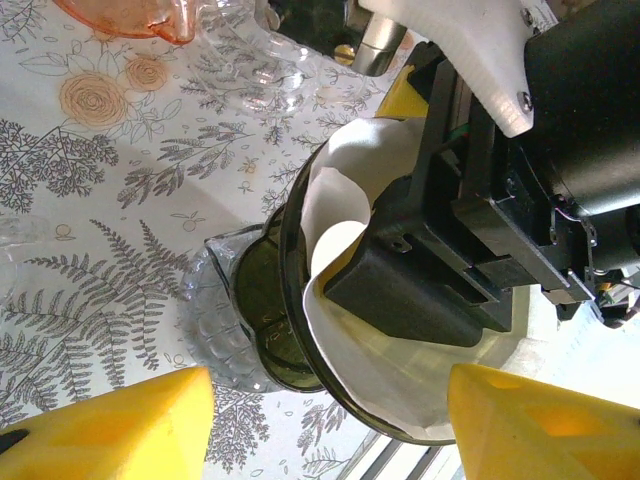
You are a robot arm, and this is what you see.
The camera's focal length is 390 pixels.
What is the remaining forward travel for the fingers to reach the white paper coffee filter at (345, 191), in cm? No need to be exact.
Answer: About 3 cm, forward only.
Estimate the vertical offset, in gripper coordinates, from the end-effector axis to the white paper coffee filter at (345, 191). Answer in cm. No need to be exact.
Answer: It's 4 cm up.
